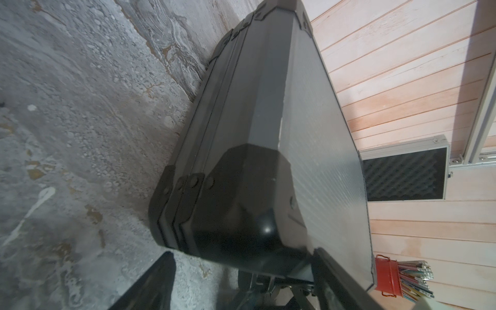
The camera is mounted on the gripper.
<question>What vertical correction in the tool frame aligns the tool tip with the black corner cap near <241, 201>, in cm?</question>
<answer>Estimate: 4.1 centimeters up.</answer>
